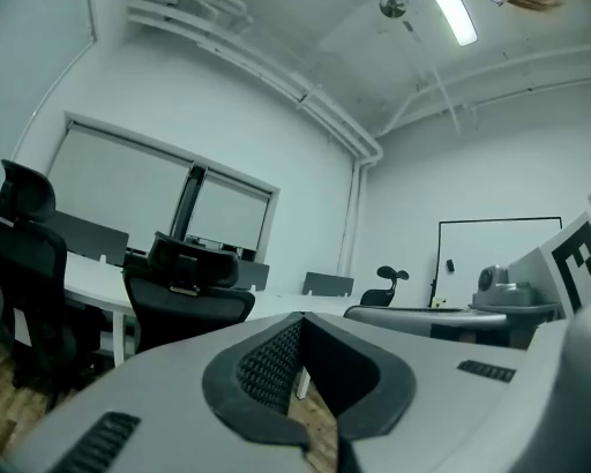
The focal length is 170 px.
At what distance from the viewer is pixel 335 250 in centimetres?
210.4

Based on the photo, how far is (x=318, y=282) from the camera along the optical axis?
177.2 cm

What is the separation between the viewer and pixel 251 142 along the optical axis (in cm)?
149.2

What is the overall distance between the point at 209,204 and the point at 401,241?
2.096m

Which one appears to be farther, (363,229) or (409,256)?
(363,229)

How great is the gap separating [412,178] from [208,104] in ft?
7.975

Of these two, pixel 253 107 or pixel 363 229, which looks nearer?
pixel 253 107

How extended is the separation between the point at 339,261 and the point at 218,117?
203.8cm

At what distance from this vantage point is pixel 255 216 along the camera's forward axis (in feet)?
5.665

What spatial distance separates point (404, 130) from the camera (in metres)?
2.100

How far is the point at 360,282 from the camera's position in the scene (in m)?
2.148

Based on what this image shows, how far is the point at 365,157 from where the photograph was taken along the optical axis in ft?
7.216

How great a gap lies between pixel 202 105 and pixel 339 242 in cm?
208.2

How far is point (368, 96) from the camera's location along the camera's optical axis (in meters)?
1.900

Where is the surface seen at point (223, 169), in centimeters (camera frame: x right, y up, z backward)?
(-64.4, 59.6, -142.7)

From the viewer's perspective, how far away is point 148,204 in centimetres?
114.5

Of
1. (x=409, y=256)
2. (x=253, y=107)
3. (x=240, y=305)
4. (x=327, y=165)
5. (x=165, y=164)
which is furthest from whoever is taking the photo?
(x=327, y=165)

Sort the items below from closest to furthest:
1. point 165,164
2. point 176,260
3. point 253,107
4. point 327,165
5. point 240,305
point 176,260 → point 240,305 → point 165,164 → point 253,107 → point 327,165

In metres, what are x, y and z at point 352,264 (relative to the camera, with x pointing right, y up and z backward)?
(0.737, -0.371, -2.190)

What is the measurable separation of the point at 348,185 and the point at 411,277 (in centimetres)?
141.6

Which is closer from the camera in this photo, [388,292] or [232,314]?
[232,314]

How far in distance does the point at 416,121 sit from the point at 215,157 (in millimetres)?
2748

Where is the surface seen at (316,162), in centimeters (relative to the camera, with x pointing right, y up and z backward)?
(25.1, 88.2, -195.2)
